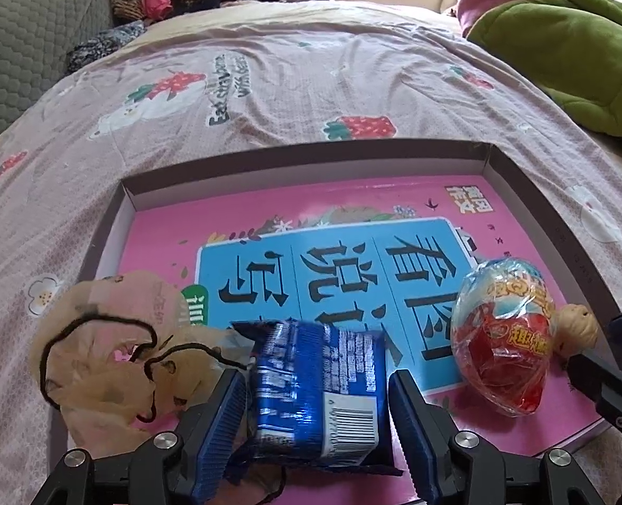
Input: Depth estimate for the spot at (115, 79), please. Measure in inches.
Output: about 17.8 inches
Input: Estimate the distance between the camera and the spot at (129, 214). Measure in inches.
Output: about 8.5 inches
Input: What's the range from the camera to the spot at (528, 440)? Measure in inches.
Output: about 4.4 inches
Input: From the camera, how far is the spot at (270, 47)? Measure in inches.
Output: about 18.7 inches
Input: What depth does the camera see the spot at (446, 241) at? Measure in inches.
Output: about 7.8 inches
Input: Given the spot at (236, 162) and the spot at (479, 42), return the one closer to the camera.
Output: the spot at (236, 162)
Input: Work out how far the spot at (446, 241) is from the spot at (528, 440). Measure in inches.
Output: about 5.1 inches
